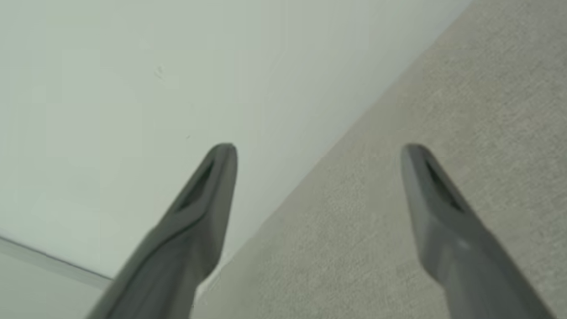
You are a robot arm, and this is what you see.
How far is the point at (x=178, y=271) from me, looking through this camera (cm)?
8
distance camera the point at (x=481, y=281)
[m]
0.07
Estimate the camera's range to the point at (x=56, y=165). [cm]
88
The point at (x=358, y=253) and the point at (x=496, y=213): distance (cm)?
13
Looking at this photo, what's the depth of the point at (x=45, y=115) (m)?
0.80
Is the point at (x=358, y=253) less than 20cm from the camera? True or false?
False.
